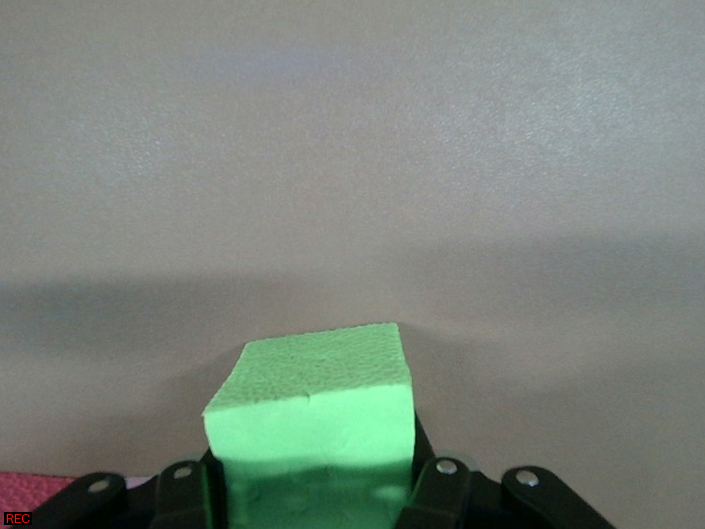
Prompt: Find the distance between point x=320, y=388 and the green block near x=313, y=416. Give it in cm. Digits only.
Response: 0.8

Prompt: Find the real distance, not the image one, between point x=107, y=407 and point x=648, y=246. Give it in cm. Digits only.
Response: 22.9

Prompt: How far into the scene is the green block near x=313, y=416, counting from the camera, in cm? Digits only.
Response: 11.9

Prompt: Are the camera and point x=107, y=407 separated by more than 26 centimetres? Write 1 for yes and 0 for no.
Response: 0

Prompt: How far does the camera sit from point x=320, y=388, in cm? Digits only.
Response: 12.2

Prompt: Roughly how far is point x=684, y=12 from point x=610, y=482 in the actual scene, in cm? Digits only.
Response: 18.9

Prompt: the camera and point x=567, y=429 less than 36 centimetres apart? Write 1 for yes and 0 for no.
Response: 1

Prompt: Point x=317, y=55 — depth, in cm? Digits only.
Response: 16.2

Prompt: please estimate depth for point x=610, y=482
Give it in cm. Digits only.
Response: 18.4

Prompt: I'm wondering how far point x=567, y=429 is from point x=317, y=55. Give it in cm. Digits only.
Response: 18.1

